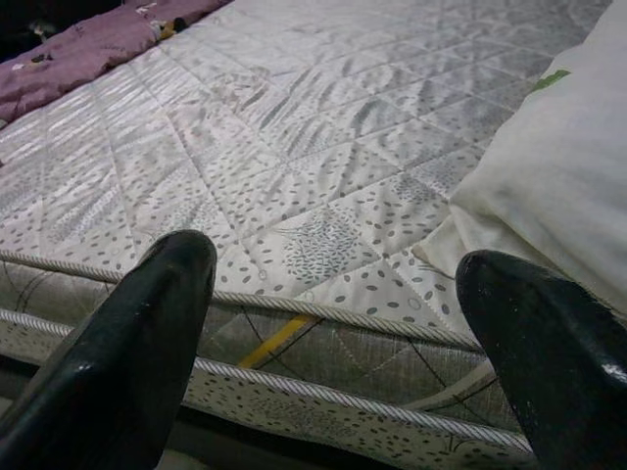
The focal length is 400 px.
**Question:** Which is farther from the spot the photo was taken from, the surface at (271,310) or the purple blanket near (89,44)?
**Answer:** The purple blanket near (89,44), I'd say.

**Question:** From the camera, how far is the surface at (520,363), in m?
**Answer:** I'd estimate 0.075 meters.

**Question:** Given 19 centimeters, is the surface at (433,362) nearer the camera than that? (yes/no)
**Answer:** No.

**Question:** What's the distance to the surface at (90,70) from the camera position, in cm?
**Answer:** Roughly 89.0 centimeters.

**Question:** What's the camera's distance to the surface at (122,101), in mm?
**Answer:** About 745 millimeters.

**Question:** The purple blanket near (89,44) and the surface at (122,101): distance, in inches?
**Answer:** I get 18.1 inches.

